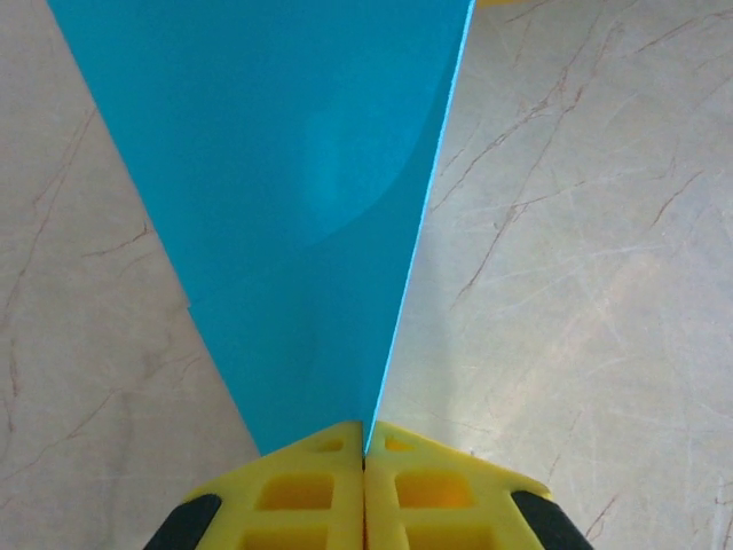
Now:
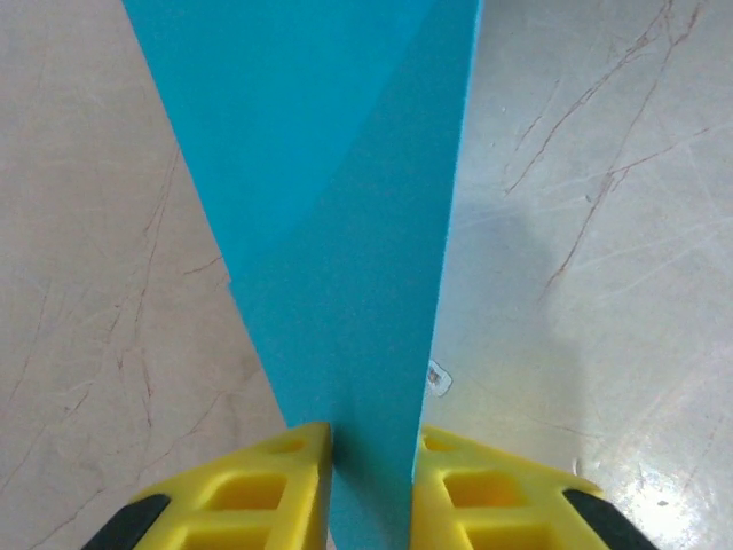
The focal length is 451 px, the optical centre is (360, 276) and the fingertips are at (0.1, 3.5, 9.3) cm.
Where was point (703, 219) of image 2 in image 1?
[577, 252]
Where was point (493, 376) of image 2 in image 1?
[406, 377]
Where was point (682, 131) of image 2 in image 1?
[566, 180]
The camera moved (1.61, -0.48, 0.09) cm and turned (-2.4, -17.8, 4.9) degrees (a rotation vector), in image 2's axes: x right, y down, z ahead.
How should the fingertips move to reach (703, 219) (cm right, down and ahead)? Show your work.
Same point in image 1: (577, 252)
Lens distortion: small
With the camera's turn undone = (577, 252) rotated by (2.4, 17.8, -4.9) degrees = (785, 195)
Shift in x = 785 − 703 = 82 px
Pixels from centre = 785 − 360 = 425 px
Depth = (focal length × move right − pixels from centre × move ahead) ÷ shift = (451 × 1.61 − 425 × 0.09) ÷ 82 = (726.11 − 38.25) ÷ 82 = 687.86 ÷ 82 = 8.4 cm
Right of the camera = (x − centre x) × depth ÷ focal length = (703 − 360) × 8.4 ÷ 451 = 6.4 cm
Down from the camera = (y − centre y) × depth ÷ focal length = (219 − 276) × 8.4 ÷ 451 = -1.1 cm
Offset = (right, down, depth) − fingertips = (6.4, -1.1, 8.4) − (0.1, 3.5, 9.3) = (6.3, -4.6, -0.9) cm
Would the fingertips close on that exact spot? no
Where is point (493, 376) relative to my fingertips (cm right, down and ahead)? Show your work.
Same point in image 1: (406, 377)
Lens distortion: small
With the camera's turn undone = (406, 377) rotated by (2.4, 17.8, -4.9) degrees = (565, 354)
Shift in x = 565 − 493 = 72 px
Pixels from centre = 565 − 360 = 205 px
Depth = (focal length × move right − pixels from centre × move ahead) ÷ shift = (451 × 1.61 − 205 × 0.09) ÷ 72 = (726.11 − 18.45) ÷ 72 = 707.66 ÷ 72 = 9.8 cm
Right of the camera = (x − centre x) × depth ÷ focal length = (493 − 360) × 9.8 ÷ 451 = 2.9 cm
Down from the camera = (y − centre y) × depth ÷ focal length = (376 − 276) × 9.8 ÷ 451 = 2.2 cm
Offset = (right, down, depth) − fingertips = (2.9, 2.2, 9.8) − (0.1, 3.5, 9.3) = (2.8, -1.3, 0.5) cm
Would the fingertips close on that exact spot? maybe
